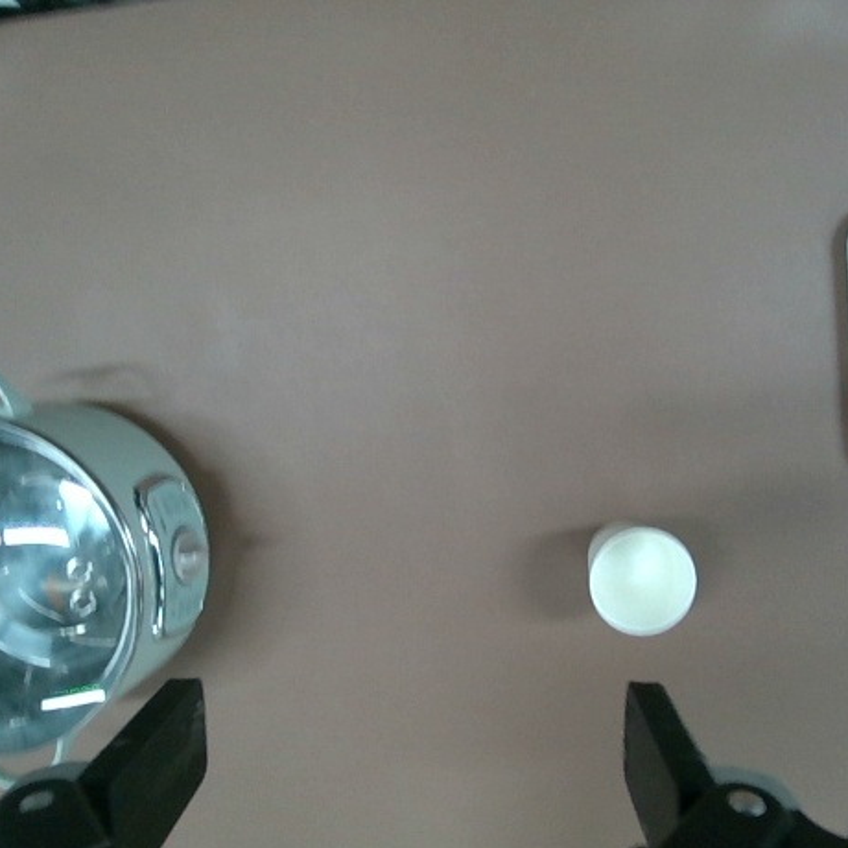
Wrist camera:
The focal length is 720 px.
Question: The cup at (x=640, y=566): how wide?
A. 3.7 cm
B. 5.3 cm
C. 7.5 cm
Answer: C

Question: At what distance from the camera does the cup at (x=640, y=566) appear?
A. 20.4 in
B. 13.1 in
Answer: A

